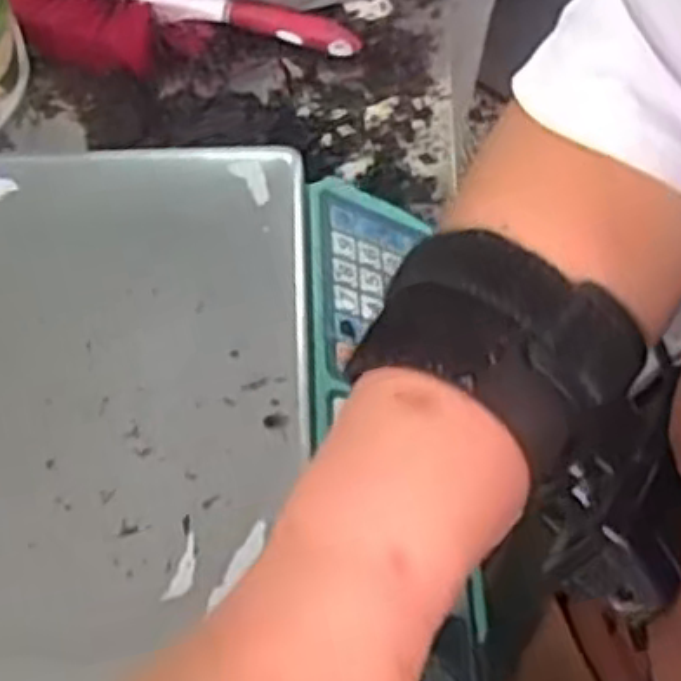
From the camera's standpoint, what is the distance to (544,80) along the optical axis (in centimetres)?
33.2

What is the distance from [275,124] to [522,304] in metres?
0.58

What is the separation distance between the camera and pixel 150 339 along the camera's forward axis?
1.667 ft

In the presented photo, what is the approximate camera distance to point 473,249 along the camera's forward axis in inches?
12.15

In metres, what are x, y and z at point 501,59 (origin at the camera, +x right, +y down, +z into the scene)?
(0.245, -0.427, 1.584)

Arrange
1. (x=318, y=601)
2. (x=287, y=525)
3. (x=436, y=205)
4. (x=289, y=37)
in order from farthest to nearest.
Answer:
(x=289, y=37) → (x=436, y=205) → (x=287, y=525) → (x=318, y=601)

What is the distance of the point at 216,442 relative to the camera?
48.0cm

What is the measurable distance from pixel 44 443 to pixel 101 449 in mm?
27

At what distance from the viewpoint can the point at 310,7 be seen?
0.91 m

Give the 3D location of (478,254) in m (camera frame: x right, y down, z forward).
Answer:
(0.040, -0.025, 0.307)

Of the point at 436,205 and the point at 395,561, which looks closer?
the point at 395,561

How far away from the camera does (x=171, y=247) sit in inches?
21.25

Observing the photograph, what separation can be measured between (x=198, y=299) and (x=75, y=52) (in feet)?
1.48

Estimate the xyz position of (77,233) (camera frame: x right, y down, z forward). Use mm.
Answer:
(-139, -56, 547)

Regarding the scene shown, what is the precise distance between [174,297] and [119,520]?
11.7 cm

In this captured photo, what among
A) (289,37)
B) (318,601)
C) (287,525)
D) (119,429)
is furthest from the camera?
(289,37)

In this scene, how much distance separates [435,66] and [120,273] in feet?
1.50

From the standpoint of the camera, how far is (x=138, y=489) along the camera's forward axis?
0.47m

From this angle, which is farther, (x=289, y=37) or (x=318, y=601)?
(x=289, y=37)

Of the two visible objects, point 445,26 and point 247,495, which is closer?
point 247,495

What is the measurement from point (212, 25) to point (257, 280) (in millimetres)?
447

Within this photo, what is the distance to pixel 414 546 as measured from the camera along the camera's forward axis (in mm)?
255

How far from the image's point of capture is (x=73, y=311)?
51.8 cm
